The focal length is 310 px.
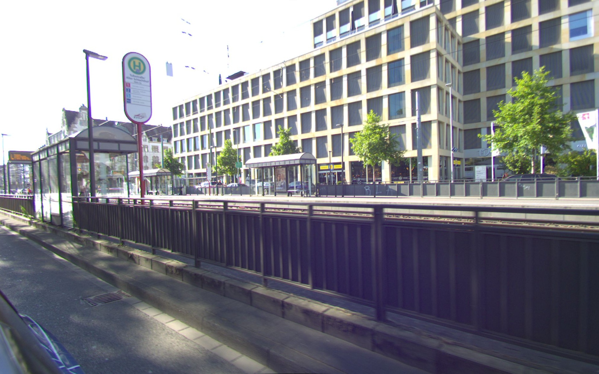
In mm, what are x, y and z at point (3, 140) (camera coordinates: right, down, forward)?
(-18145, -2745, 19370)

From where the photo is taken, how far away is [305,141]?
4578 centimetres

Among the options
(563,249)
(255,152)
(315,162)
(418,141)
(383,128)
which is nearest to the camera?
(563,249)

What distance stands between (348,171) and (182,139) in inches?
1684

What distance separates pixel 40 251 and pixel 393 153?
1088 inches

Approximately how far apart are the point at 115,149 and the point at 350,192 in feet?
46.1

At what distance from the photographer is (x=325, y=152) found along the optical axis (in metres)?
43.5

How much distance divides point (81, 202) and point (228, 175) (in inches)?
1570

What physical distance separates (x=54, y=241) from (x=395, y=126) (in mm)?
34664

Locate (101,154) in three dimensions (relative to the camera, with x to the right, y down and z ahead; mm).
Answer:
(-6451, -1027, 10366)

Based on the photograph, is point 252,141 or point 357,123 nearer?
point 357,123

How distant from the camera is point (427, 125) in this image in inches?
1351

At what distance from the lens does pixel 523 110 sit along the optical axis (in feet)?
76.7

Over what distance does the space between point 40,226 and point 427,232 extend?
12.3m

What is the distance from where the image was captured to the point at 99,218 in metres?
7.16

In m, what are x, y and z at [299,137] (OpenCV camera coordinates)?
(0.72, -7.00, 46.13)

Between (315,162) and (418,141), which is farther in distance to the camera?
(418,141)

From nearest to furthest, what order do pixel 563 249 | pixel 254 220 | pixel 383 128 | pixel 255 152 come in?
pixel 563 249 < pixel 254 220 < pixel 383 128 < pixel 255 152

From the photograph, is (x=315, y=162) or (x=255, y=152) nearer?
(x=315, y=162)

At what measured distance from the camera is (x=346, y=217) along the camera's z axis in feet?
41.2

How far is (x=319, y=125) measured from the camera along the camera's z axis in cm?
4393

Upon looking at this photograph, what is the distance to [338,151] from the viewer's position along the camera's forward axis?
138 ft

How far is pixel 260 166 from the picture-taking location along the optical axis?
23013 millimetres
